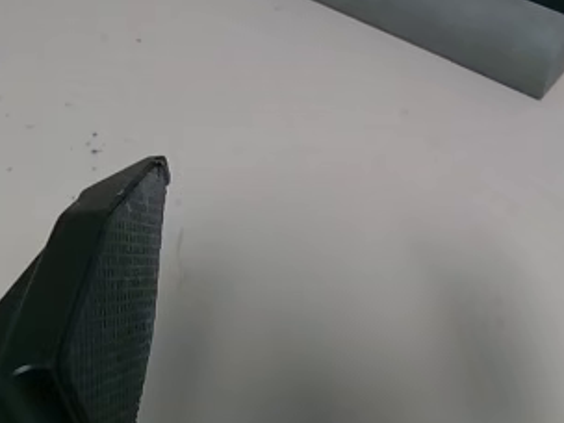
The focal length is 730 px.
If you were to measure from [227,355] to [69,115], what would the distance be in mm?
113

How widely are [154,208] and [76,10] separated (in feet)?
0.678

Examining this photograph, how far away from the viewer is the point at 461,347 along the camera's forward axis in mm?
191

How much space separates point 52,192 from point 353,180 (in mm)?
94

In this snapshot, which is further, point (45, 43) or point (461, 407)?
point (45, 43)

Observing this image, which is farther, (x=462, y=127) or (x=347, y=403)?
(x=462, y=127)

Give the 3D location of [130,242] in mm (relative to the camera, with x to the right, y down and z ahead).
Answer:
(-22, 4, 110)

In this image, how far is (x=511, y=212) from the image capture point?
0.226m

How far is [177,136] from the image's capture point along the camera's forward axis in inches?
9.83

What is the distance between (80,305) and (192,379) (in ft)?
0.319

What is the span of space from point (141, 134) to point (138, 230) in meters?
0.141

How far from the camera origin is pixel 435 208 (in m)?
0.228

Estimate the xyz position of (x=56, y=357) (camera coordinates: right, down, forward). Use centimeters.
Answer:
(-2.5, 1.6, 8.3)

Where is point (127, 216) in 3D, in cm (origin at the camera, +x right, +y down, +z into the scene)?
(-2.3, 0.0, 11.0)

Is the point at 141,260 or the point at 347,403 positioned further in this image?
the point at 347,403

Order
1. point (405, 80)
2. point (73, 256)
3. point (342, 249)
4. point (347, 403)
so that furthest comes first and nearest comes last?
point (405, 80)
point (342, 249)
point (347, 403)
point (73, 256)

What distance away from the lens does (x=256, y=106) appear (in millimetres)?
262

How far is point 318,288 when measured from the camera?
0.204 metres

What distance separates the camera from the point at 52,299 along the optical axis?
0.091 metres

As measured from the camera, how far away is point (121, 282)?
4.11 inches

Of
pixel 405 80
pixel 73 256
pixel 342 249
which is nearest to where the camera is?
pixel 73 256

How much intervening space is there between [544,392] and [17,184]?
0.530ft

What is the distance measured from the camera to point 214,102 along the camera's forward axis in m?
0.263
